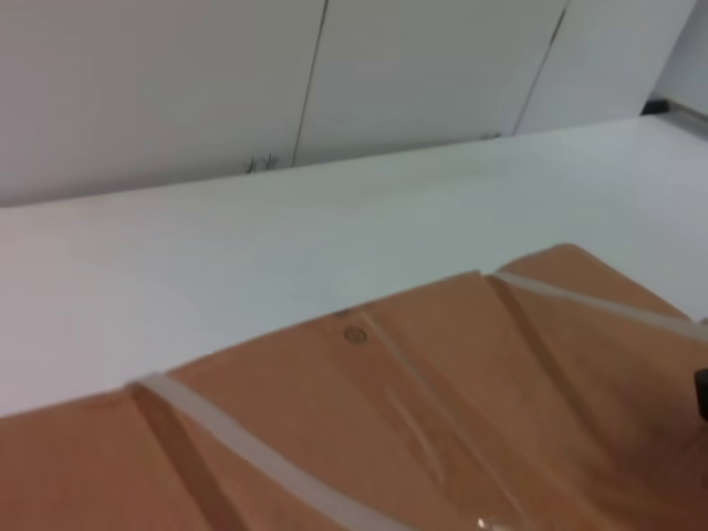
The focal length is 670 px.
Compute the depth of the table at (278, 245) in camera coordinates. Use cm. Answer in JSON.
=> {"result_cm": 66.8}
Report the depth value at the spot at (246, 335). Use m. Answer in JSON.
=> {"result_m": 0.542}
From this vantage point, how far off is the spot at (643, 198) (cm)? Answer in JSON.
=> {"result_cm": 93.4}
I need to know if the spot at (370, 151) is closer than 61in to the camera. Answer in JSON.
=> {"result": true}
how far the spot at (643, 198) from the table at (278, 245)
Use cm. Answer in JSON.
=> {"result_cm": 54.9}
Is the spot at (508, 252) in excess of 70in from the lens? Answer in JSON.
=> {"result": false}
